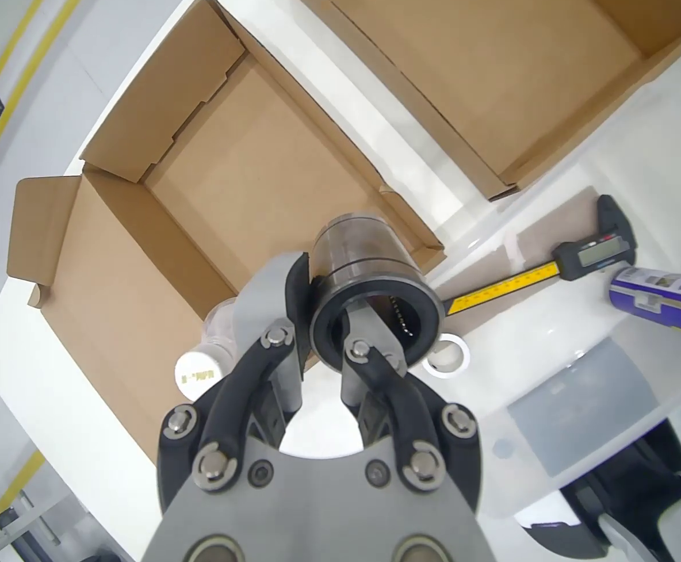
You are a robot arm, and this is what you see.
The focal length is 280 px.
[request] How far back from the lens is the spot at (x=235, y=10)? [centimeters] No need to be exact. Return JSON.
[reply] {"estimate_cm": 28}
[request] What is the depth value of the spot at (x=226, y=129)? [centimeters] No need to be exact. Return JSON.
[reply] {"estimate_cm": 30}
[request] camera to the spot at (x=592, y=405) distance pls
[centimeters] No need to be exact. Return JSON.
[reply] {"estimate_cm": 23}
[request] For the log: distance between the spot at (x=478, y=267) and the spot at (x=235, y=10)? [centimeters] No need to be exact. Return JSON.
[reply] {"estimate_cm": 39}
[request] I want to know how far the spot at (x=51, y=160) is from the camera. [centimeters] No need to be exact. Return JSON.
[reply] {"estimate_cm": 129}
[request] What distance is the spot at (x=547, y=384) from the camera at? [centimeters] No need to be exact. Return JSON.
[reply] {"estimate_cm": 29}
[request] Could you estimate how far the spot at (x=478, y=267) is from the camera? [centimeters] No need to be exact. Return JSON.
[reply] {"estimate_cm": 28}
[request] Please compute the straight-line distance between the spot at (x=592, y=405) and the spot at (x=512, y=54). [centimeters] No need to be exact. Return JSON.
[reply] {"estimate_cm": 33}
